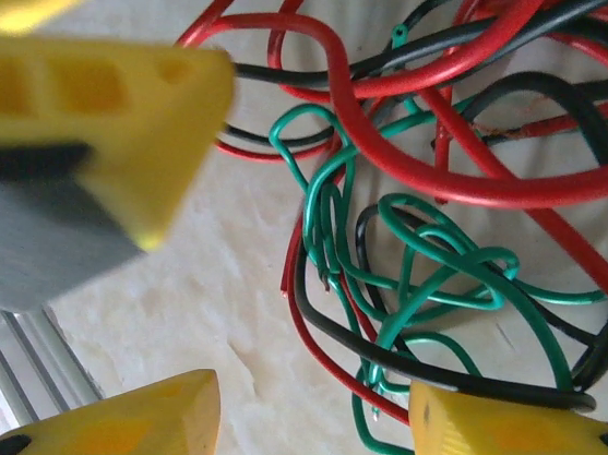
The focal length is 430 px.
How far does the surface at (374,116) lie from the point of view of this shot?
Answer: 138 millimeters
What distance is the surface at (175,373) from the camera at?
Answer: 192 millimeters
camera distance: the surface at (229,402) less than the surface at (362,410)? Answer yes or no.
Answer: No
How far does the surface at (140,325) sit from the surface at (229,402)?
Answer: 60 millimeters
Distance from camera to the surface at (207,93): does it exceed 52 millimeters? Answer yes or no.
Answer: Yes
